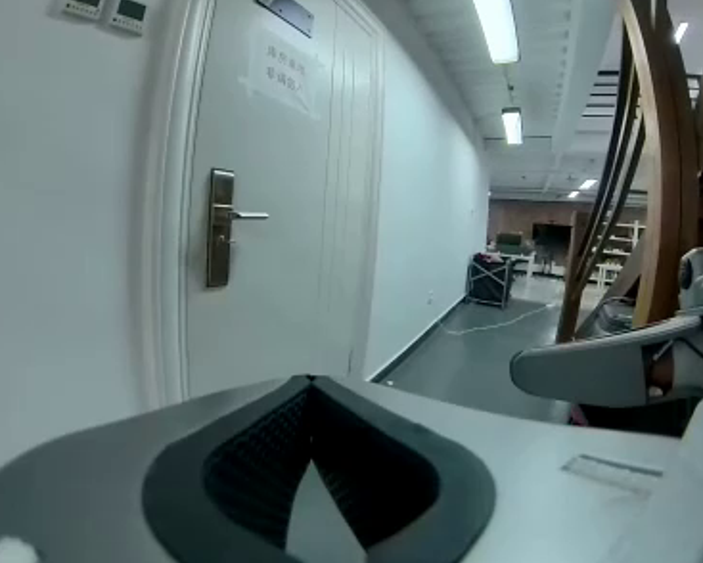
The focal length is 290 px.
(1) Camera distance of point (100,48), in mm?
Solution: I'd say 344 mm.
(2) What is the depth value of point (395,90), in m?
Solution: The depth is 1.472 m.
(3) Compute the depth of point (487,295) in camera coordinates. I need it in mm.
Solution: Point (487,295) sits about 3970 mm away.
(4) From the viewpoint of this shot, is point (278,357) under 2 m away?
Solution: yes
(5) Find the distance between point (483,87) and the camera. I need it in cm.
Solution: It's about 255.3 cm away.
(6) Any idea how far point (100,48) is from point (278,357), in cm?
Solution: Looks like 105.4 cm.
